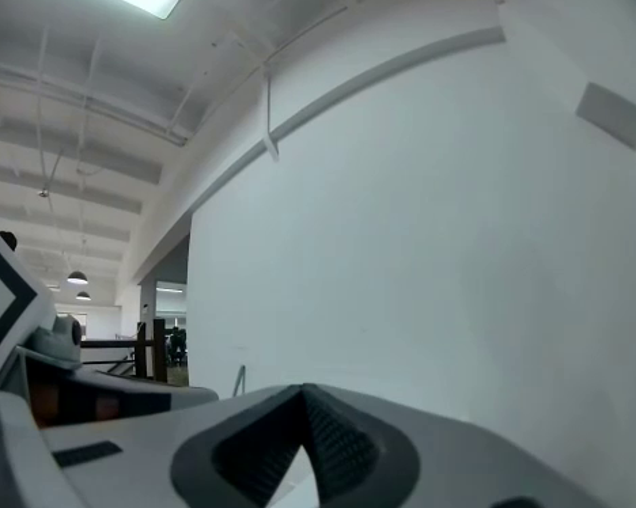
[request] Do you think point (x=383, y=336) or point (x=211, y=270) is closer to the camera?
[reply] point (x=383, y=336)
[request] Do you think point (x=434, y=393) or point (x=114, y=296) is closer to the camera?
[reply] point (x=434, y=393)
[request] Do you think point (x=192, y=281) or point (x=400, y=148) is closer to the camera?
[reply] point (x=400, y=148)
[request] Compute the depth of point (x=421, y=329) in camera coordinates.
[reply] 0.487 metres
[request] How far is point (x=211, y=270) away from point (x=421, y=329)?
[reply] 1.170 metres
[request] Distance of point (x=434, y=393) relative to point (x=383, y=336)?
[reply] 0.206 metres
